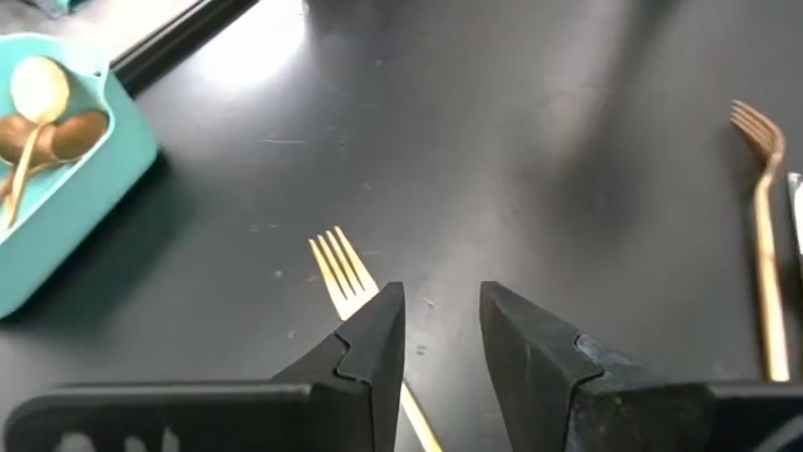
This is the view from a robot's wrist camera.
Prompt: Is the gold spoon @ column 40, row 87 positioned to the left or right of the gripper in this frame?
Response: left

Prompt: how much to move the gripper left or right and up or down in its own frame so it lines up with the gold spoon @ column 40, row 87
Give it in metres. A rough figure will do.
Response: 0.31 m to the left / 0.05 m up

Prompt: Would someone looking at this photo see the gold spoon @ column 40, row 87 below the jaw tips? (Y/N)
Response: N

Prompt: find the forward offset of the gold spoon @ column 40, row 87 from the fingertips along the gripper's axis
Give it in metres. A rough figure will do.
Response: 0.25 m

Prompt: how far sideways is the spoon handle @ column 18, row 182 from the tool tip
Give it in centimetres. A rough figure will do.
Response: 31 cm to the left

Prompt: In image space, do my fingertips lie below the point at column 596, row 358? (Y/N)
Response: N

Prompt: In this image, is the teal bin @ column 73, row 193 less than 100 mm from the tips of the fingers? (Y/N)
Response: N

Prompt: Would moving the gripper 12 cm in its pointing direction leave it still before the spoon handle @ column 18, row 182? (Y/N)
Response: Y

